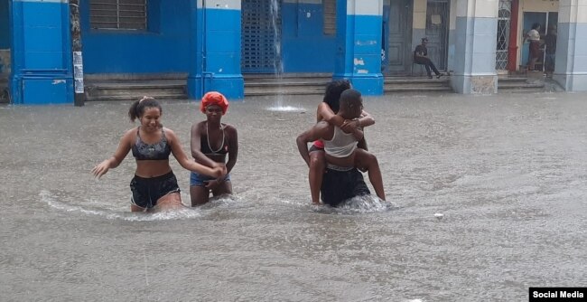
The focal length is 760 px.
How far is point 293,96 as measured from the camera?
18969 millimetres

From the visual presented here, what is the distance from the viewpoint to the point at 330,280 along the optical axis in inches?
172

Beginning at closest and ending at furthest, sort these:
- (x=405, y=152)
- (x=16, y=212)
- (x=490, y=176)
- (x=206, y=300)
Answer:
(x=206, y=300)
(x=16, y=212)
(x=490, y=176)
(x=405, y=152)

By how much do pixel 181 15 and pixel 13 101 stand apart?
5.33m

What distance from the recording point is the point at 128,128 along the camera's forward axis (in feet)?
38.5

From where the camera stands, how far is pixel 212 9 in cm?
1709

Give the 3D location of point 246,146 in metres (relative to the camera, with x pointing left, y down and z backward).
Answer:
(0.63, -0.07, -10.04)

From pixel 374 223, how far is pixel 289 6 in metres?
15.9

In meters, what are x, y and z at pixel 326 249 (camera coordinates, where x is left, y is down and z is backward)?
(-0.22, 0.65, -5.05)

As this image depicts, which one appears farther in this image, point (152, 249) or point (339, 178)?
point (339, 178)

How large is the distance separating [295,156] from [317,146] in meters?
2.84

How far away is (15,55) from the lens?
50.5ft

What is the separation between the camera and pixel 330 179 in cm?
636

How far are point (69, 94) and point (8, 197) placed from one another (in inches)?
380

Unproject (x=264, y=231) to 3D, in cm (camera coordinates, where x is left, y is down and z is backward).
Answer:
(21, 59, -554)

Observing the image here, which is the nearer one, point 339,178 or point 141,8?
point 339,178

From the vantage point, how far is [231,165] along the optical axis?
21.1 ft

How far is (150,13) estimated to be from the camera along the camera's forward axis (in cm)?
1906

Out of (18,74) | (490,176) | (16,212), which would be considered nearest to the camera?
(16,212)

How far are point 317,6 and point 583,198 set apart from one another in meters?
15.5

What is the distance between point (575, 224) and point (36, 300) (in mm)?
3936

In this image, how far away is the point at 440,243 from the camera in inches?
206

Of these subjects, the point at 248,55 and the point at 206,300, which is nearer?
the point at 206,300
